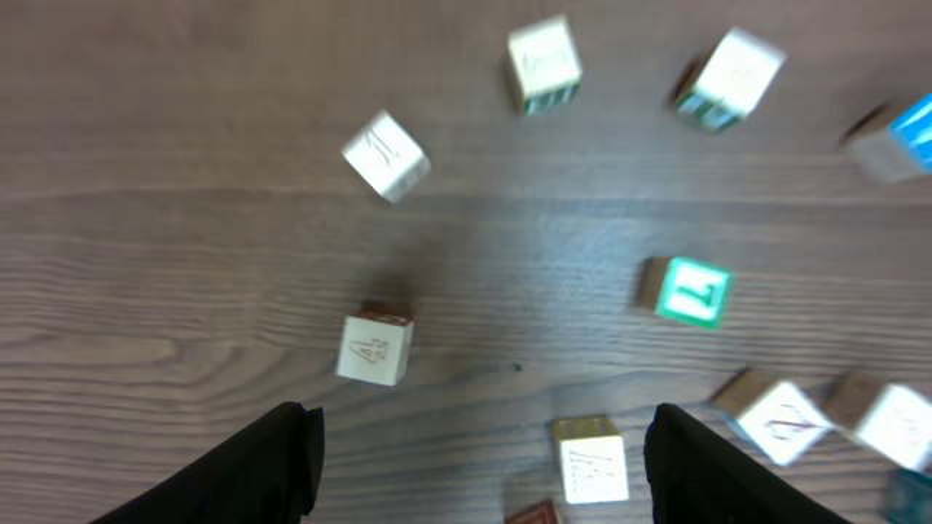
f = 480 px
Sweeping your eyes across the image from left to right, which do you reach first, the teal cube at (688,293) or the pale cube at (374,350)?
the pale cube

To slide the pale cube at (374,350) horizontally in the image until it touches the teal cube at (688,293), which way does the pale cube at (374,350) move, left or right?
right

